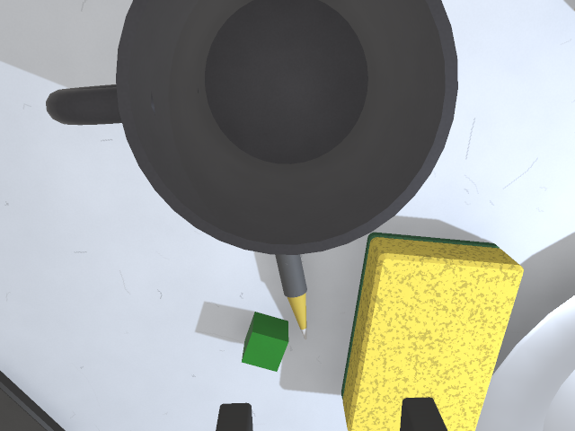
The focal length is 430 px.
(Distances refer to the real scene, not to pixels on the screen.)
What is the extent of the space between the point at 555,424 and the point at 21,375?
12.66 inches

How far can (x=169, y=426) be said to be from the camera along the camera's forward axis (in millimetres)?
268

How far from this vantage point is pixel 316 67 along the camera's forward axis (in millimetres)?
196

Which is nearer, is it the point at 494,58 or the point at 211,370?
the point at 494,58

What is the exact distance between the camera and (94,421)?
0.874 ft

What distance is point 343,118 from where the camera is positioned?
8.02 inches

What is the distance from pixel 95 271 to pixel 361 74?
170 mm

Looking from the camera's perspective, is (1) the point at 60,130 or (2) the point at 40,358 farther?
(2) the point at 40,358

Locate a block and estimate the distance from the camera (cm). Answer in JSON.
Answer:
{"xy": [265, 341], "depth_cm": 22.5}

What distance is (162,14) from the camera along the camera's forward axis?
0.360 feet

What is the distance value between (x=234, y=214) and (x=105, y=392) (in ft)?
0.633

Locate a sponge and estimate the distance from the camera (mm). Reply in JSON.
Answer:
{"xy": [427, 329], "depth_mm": 211}

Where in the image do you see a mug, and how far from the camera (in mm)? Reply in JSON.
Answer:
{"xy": [279, 112], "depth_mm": 203}

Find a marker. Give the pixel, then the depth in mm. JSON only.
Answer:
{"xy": [294, 286], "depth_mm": 223}

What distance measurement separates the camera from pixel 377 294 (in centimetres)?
20.5

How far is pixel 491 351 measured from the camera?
21.6cm

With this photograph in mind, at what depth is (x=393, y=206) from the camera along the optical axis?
0.112 meters

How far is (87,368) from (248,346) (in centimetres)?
10.3

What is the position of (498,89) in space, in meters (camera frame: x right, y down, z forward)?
(0.099, -0.059, 0.204)

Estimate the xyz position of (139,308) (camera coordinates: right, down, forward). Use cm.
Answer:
(-8.2, 5.2, 24.1)
